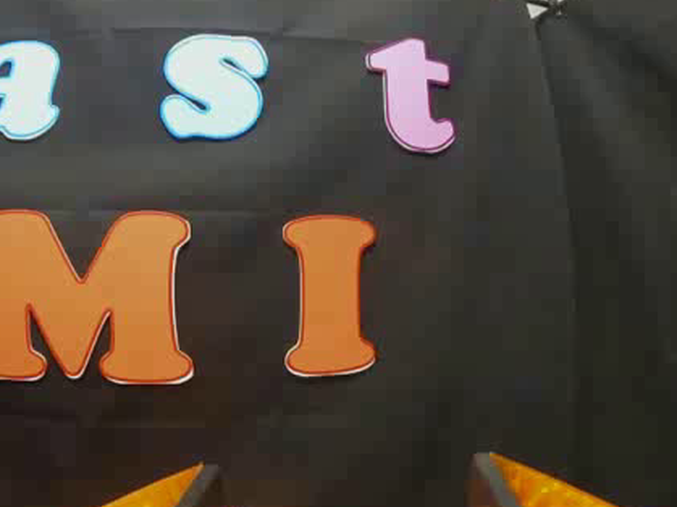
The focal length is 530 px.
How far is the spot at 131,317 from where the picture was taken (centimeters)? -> It's 88.4 cm away.
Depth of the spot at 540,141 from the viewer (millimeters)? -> About 1196 mm.
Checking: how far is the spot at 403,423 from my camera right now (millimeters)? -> 1017 mm.
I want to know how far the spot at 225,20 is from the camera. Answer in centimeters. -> I'd estimate 108.0 cm.
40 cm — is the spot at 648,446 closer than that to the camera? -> no
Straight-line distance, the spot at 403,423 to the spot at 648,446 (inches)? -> approx 20.9 in
